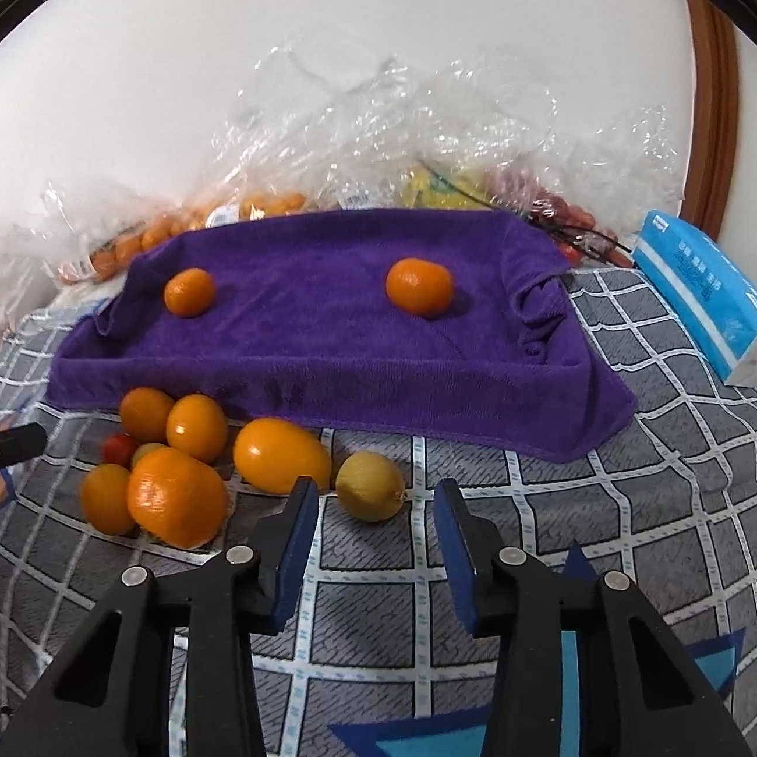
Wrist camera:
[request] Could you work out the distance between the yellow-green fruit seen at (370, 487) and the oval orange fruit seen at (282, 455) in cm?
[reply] 3.7
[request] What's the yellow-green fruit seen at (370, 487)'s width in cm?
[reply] 2.7
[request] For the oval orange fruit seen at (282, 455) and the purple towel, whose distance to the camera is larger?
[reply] purple towel
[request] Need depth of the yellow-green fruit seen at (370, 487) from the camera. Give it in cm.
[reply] 13.0
